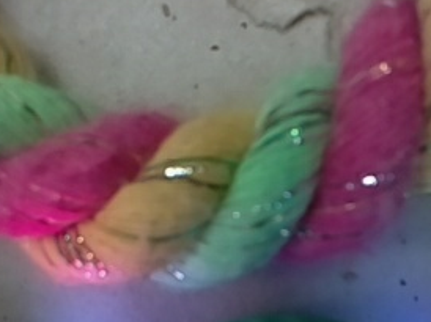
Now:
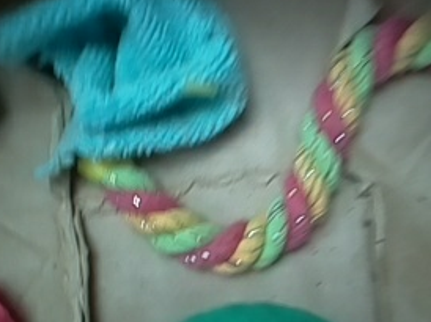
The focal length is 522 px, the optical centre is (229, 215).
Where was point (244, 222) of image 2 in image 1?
[166, 122]
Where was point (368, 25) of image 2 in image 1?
out of view
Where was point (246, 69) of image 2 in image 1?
out of view
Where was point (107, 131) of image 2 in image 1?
out of view
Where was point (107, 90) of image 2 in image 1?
out of view
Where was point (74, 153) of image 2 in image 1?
out of view
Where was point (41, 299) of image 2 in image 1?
out of view
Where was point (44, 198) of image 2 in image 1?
out of view
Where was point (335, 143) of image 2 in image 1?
out of view
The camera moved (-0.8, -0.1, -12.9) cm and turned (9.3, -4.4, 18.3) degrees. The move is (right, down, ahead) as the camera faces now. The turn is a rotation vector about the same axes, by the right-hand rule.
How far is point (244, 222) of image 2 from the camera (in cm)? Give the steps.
Match in image 1: (166, 122)
Lens distortion: small
Corrected for the turn = (166, 122) rotated by (-9.3, 4.4, -18.3) degrees = (194, 224)
Disparity in x = 194 - 244 = -50 px
Pixels from centre = 194 - 229 = -35 px
Depth = (focal length * move right - pixels from centre * move ahead) / disparity = (522 * (-0.8) - (-35) * (-12.9)) / (-50) = (-417.6 - 451.5) / (-50) = -869.1 / (-50) = 17.4 cm
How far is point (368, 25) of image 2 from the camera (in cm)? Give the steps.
Match in image 1: out of view, so can't triangulate
Depth ≈ 17.3 cm
